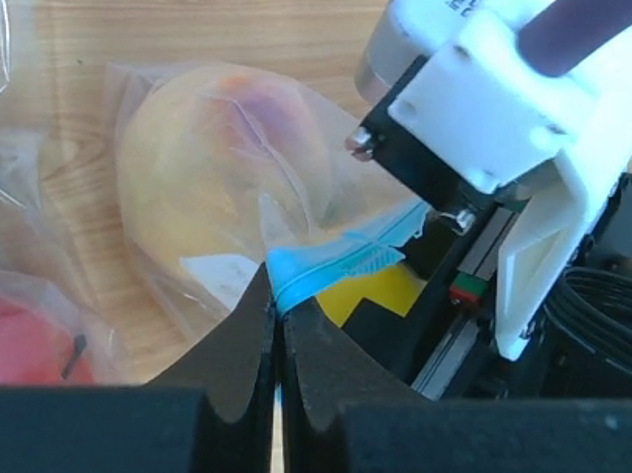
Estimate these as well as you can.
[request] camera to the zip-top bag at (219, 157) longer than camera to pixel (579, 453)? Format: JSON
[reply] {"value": true}
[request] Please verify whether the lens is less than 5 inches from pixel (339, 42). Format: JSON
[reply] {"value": false}
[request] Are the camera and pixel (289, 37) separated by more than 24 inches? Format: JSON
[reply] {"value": false}
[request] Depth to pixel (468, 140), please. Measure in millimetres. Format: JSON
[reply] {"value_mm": 90}
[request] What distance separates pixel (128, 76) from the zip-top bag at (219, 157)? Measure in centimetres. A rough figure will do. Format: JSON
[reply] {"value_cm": 8}
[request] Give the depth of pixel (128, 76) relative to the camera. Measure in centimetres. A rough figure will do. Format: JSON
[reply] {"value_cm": 25}
